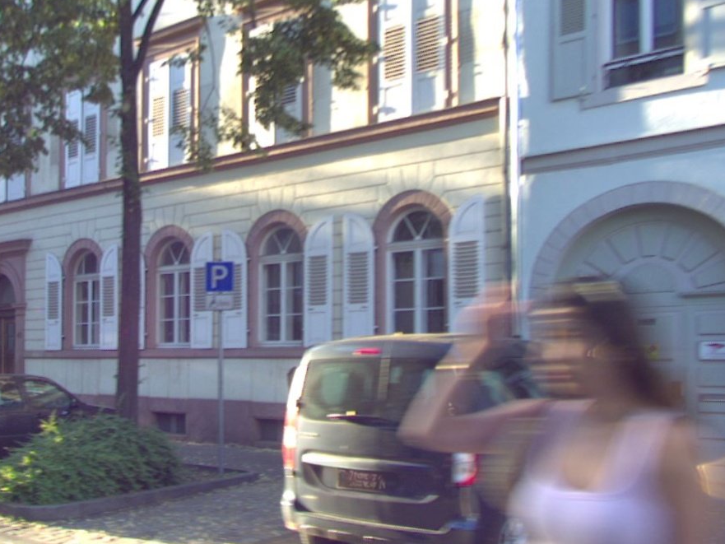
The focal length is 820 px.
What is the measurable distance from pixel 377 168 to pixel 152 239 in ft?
17.2

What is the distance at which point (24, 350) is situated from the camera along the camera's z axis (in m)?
18.2

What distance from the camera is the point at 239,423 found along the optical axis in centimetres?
1471

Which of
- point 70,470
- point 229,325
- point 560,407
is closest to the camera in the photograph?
point 560,407

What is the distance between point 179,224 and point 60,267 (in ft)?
12.3

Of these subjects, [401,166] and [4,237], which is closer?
[401,166]

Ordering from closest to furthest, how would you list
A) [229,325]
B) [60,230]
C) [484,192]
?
[484,192] < [229,325] < [60,230]

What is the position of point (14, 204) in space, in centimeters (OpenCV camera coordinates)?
(-823, -160, 1860)

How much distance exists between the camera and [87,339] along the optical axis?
18098mm

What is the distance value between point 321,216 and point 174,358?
13.3ft

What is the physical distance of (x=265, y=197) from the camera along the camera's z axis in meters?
14.9

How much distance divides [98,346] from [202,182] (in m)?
4.39

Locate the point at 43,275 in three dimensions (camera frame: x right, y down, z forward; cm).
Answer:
(-731, 2, 1802)

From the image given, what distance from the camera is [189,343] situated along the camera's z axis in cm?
1582

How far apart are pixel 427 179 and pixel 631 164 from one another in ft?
9.61

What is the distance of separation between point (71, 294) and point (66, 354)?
1317mm

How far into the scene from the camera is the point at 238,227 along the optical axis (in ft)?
49.7

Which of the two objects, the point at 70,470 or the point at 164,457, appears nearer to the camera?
the point at 70,470

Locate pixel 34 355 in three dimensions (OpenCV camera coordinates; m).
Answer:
(-7.55, 1.81, 17.94)

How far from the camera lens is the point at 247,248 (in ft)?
49.3

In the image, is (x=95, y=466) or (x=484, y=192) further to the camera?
(x=484, y=192)

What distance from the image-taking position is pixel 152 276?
1634 cm

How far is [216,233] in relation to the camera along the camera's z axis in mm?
15385
